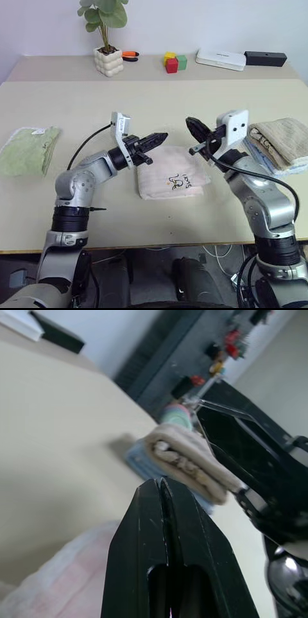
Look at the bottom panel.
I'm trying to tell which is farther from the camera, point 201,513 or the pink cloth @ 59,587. The pink cloth @ 59,587, it's more distant.
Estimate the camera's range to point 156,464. I'd estimate 37.6 centimetres.
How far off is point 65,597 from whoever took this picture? Around 12.4 centimetres.
